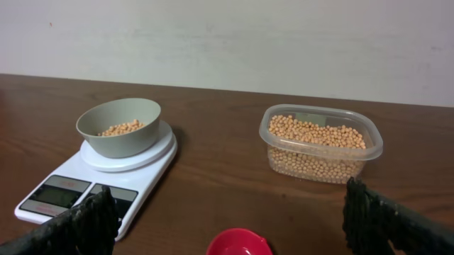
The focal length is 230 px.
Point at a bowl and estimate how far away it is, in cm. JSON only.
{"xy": [117, 112], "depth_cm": 39.2}
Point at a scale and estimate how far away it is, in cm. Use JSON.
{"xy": [130, 173], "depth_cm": 32.5}
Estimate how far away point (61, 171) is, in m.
0.336
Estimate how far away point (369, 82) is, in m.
0.557
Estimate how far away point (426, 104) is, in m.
0.551
